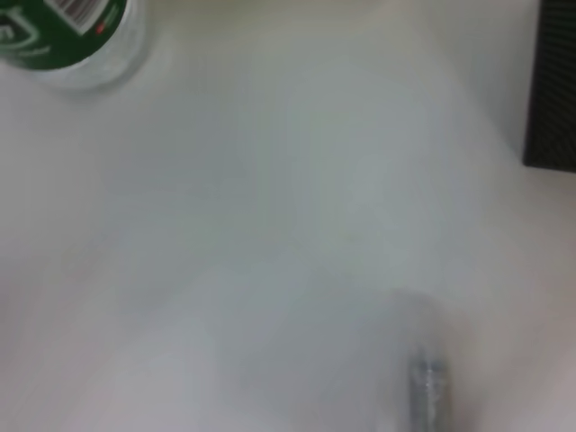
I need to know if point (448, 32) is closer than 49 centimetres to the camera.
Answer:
yes
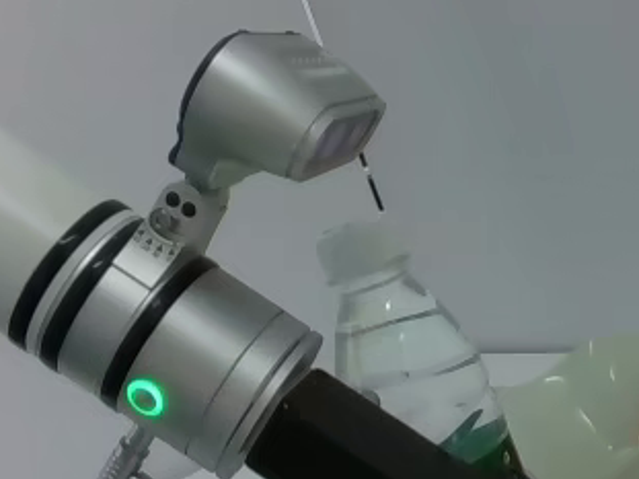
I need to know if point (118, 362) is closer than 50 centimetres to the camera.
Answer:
yes
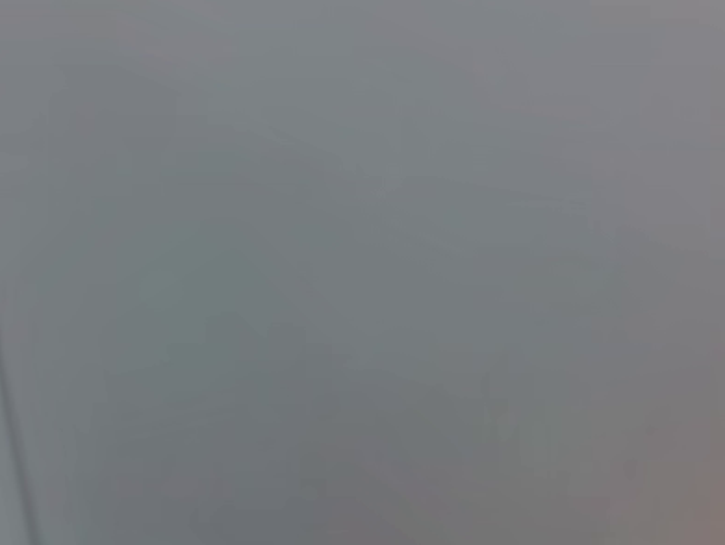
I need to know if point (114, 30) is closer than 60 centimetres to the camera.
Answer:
yes
